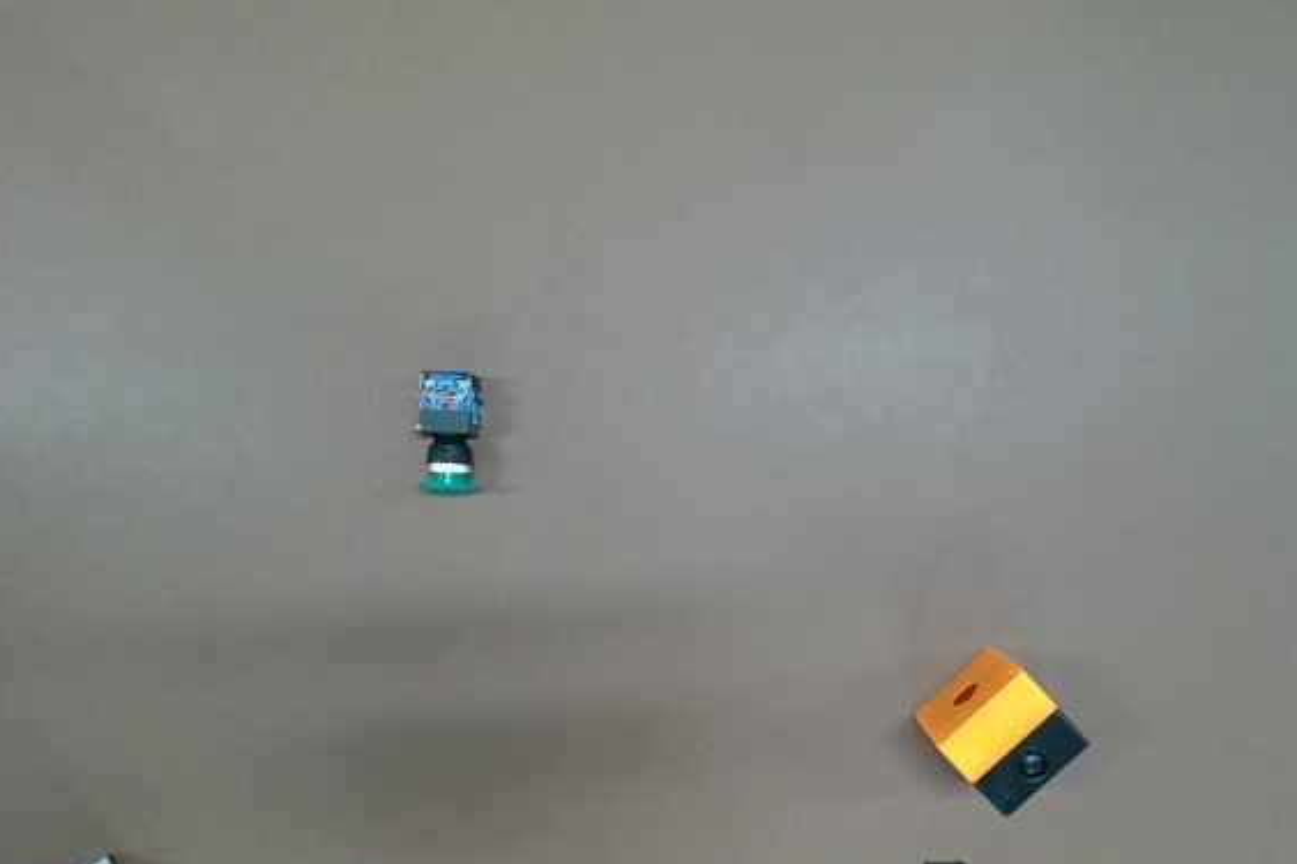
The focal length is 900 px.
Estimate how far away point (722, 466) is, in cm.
61.5
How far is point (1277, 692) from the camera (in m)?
0.629
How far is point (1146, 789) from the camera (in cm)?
63.8
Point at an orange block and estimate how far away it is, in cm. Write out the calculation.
Position in the image: (994, 703)
Opposite edges: (941, 752), (1025, 674)
Span in pixels = √((1025 − 941)² + (752 − 674)²) = 115 px
Real span ≈ 7.2 cm
Depth = focal length × real span / span in pixels = 900 × 7.2 / 115 = 56.3 cm
